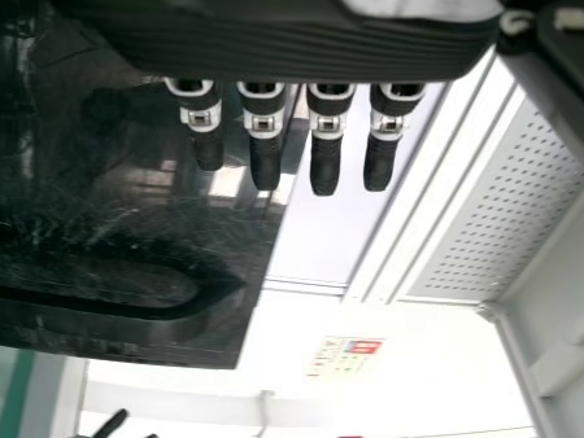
Camera-to-point at x=8, y=201 range? -> Around 25.1 cm.
How far is the point at x=14, y=31 from me, looking through this camera? -> The depth is 19.1 cm.
How far does the point at x=14, y=31 sit from the point at x=177, y=210? -> Roughly 12.4 cm.
How far away does the point at x=1, y=123 sit from the point where this was shot? -> About 22.0 cm from the camera.
Depth of the point at x=238, y=188 from the viewer? -> 26.3 cm, roughly.
For the point at x=177, y=210 and the point at x=30, y=148, which is farther from the camera? -> Looks like the point at x=177, y=210.
In three-dimensional space, how far apart are the point at x=1, y=123 and the point at x=8, y=201? -> Straight line: 5.0 cm.
